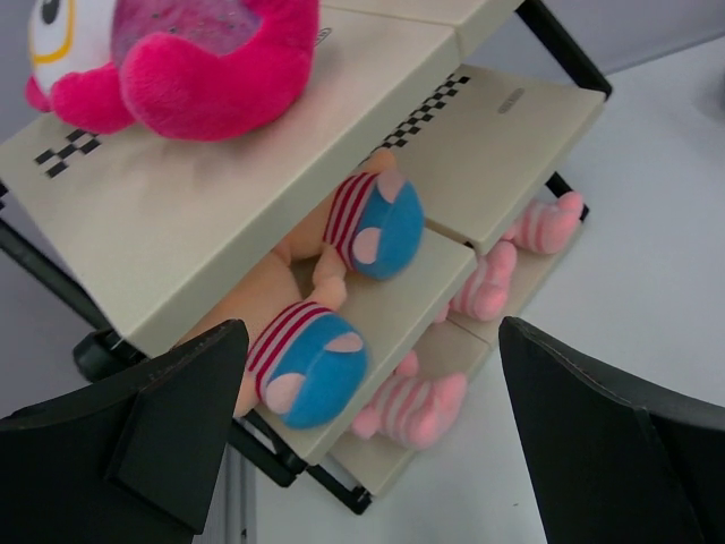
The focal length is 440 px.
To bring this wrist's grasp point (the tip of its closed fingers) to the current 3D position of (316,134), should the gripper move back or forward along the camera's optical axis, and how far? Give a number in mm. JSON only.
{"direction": "forward", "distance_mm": 72}

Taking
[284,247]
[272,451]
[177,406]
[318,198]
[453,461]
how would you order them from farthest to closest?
[453,461], [284,247], [272,451], [318,198], [177,406]

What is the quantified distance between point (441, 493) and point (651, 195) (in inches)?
20.12

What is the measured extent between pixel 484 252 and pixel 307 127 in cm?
23.8

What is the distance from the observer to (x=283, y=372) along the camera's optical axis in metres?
0.304

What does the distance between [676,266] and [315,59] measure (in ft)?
1.786

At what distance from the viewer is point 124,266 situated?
206 mm

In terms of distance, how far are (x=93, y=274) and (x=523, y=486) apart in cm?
47.6

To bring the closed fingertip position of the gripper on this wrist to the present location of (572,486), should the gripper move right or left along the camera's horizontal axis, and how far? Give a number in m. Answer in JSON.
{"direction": "right", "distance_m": 0.041}

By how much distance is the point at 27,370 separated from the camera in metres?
0.399

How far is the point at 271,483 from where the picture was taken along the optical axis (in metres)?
0.567

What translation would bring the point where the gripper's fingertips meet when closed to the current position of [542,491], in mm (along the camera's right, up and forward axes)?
(42, -35, -40)

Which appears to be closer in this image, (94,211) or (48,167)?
(94,211)

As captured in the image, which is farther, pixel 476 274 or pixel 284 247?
pixel 476 274

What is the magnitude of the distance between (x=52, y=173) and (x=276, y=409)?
0.684 feet

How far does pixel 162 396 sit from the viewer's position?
0.317ft

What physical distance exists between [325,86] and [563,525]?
8.94 inches

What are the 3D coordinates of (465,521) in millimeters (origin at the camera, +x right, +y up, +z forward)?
(107, -276, 486)

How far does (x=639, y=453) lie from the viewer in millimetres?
65

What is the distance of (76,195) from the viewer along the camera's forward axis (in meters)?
0.255

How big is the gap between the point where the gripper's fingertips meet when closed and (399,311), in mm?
239

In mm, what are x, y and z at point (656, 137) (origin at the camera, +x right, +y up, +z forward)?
(457, 214, 695)

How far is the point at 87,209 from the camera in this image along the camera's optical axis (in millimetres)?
244

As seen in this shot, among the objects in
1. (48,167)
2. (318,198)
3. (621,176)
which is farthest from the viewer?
(621,176)

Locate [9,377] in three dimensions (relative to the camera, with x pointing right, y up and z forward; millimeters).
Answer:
(-312, -92, 380)

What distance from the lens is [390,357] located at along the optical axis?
0.368 meters

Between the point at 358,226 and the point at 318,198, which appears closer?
the point at 318,198
